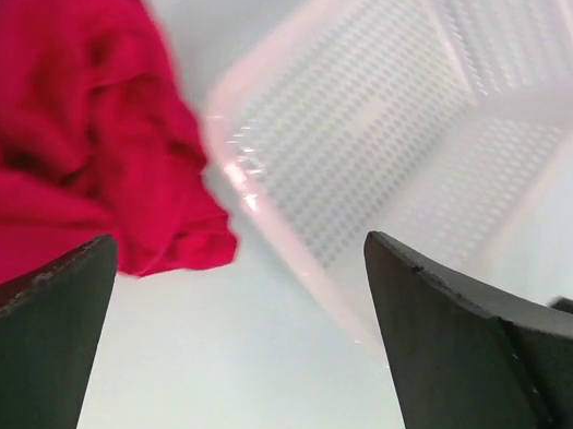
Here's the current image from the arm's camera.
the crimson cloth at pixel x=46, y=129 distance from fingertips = 16 centimeters
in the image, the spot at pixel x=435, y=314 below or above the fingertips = below
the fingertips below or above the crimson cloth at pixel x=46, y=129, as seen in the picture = below
